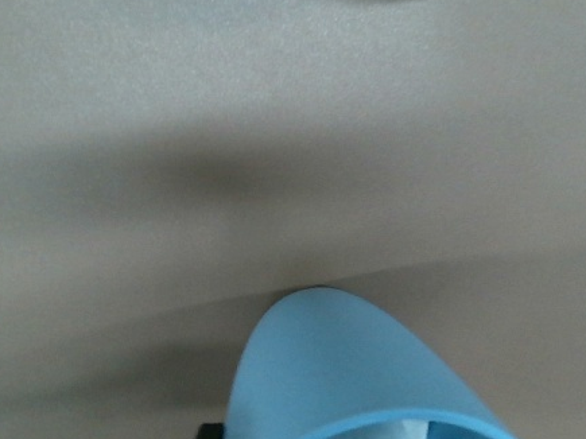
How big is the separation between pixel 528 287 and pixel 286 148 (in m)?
0.115

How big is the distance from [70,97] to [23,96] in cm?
1.5

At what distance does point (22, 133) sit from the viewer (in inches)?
7.05

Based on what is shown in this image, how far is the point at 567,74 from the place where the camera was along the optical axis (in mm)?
195

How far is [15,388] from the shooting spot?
199mm

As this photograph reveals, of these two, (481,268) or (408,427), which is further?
(481,268)

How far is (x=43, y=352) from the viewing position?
19.7cm

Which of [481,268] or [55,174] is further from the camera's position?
[481,268]

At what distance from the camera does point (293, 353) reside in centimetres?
14.7

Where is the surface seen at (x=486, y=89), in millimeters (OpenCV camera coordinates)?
(70, -47, 193)

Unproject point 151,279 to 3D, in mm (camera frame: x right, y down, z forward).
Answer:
(-53, 23, 195)

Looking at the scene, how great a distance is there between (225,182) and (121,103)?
4.4 centimetres

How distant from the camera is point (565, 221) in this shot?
20.8 cm

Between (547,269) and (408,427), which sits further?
(547,269)

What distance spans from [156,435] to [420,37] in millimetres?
185

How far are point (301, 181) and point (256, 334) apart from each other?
0.193 ft

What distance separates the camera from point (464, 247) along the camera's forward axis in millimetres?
206

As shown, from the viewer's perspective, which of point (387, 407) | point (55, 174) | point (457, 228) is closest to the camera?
point (387, 407)

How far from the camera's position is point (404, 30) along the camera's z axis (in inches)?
7.30

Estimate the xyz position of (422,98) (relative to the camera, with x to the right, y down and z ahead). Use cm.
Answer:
(4.6, -4.3, 19.1)

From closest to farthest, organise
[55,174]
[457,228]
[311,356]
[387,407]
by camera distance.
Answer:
[387,407]
[311,356]
[55,174]
[457,228]

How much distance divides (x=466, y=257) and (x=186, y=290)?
11.0 centimetres

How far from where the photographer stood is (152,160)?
0.186 meters
